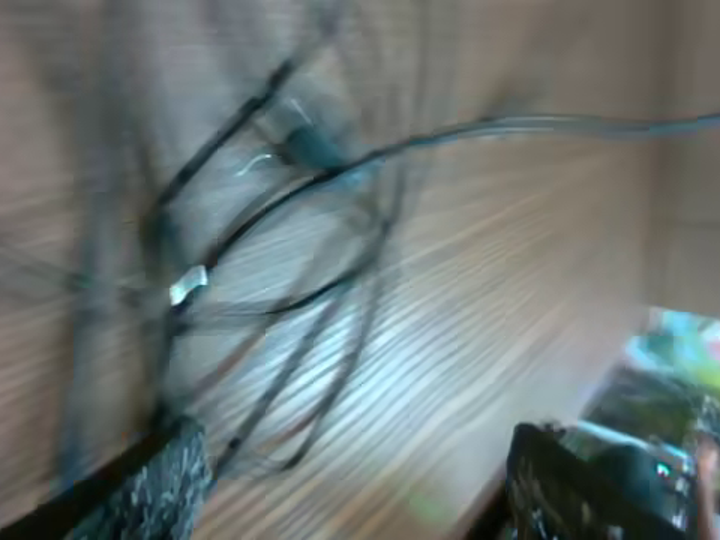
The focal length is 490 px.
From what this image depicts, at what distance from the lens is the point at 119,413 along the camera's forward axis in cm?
14.3

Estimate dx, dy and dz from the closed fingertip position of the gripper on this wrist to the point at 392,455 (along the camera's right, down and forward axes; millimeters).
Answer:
(17, 64, 161)

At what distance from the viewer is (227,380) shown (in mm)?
170

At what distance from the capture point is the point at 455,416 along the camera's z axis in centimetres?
30.4

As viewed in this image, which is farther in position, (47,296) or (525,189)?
(525,189)

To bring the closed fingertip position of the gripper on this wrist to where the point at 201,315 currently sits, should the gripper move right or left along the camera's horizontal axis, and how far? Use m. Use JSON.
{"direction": "left", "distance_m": 0.051}

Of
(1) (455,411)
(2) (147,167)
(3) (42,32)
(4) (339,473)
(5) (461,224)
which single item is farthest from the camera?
(1) (455,411)

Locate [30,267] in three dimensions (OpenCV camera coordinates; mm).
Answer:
(-82, -1, 120)

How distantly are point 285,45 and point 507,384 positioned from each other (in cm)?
28.5

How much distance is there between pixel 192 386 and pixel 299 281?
0.054 m

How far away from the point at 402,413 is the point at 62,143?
19.9 cm

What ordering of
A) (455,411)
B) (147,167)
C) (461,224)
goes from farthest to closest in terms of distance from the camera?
(455,411), (461,224), (147,167)

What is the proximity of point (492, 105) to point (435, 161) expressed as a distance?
0.063 m

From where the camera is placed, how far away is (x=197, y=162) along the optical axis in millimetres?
149

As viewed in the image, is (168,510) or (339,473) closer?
(168,510)

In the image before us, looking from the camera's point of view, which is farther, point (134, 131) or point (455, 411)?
point (455, 411)

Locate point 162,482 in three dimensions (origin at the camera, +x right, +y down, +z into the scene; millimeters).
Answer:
(-31, 34, 77)

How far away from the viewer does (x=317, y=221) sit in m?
0.189

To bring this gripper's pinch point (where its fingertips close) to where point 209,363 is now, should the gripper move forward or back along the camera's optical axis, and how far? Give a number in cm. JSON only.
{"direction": "forward", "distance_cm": 6.8}

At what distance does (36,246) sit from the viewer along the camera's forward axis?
121mm

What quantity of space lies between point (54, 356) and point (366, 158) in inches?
5.25

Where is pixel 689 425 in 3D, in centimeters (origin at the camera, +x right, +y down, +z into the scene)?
(139.3, 65.7, 202.9)

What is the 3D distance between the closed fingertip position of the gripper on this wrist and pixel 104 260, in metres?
0.087

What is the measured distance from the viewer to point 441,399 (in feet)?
0.942

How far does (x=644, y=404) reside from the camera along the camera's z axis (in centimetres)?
223.1

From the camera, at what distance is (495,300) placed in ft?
1.045
